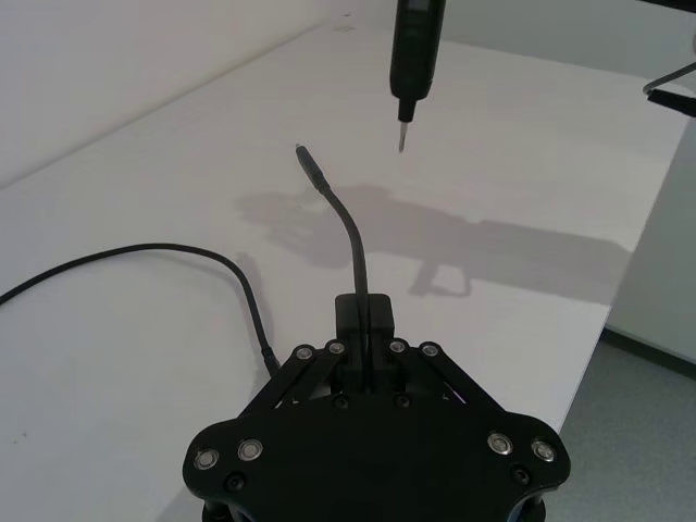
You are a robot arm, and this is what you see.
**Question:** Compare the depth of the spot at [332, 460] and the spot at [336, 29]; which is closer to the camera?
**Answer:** Out of the spot at [332, 460] and the spot at [336, 29], closest to the camera is the spot at [332, 460].

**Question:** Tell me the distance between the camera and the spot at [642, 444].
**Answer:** The spot at [642, 444] has a depth from the camera of 38.3 inches.

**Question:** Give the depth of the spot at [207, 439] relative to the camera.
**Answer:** The photo places the spot at [207, 439] at a depth of 3.9 inches.

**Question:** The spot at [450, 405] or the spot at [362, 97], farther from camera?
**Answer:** Seen from the camera, of the spot at [450, 405] and the spot at [362, 97] the further one is the spot at [362, 97].

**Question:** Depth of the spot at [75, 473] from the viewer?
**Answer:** The distance between the camera and the spot at [75, 473] comes out to 8.7 inches.

